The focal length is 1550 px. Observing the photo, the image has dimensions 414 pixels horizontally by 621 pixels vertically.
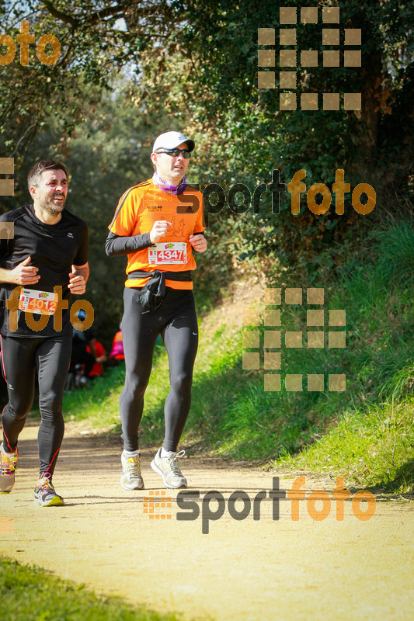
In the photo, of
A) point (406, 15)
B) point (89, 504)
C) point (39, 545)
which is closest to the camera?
point (39, 545)

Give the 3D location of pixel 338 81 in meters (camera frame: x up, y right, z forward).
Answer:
(2.76, 1.58, 18.70)

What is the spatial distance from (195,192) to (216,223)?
1740 cm

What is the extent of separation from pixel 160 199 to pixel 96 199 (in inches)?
1426

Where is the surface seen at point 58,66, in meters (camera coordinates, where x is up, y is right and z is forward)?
(3.56, -2.16, 22.58)

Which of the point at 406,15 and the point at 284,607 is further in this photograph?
the point at 406,15

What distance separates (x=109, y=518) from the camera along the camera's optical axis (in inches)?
362

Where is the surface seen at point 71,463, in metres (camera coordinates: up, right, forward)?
(-1.67, -1.48, 16.97)

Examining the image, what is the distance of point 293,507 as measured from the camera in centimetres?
1003

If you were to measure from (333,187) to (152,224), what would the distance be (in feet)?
27.0

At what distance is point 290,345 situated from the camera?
18.0 meters

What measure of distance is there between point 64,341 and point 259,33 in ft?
25.7

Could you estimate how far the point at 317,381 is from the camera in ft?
51.5

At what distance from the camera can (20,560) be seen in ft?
23.8

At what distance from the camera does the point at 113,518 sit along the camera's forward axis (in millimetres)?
9141

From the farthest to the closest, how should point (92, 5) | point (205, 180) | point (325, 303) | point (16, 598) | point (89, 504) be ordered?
point (205, 180) → point (92, 5) → point (325, 303) → point (89, 504) → point (16, 598)

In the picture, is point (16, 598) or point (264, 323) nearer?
point (16, 598)

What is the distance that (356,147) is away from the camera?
1950cm

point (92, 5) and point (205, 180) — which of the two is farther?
point (205, 180)

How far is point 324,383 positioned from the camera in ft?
51.1

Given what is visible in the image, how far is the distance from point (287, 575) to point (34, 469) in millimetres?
8916

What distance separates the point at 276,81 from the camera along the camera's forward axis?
18141 millimetres

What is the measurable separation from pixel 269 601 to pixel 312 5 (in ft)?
40.5
